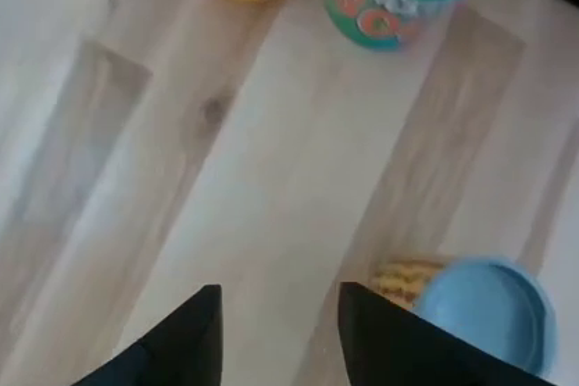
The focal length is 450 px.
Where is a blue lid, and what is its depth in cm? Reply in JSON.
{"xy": [485, 320], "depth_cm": 19.5}
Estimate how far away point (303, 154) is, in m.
0.238
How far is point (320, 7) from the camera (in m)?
0.243
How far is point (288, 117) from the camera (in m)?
0.238
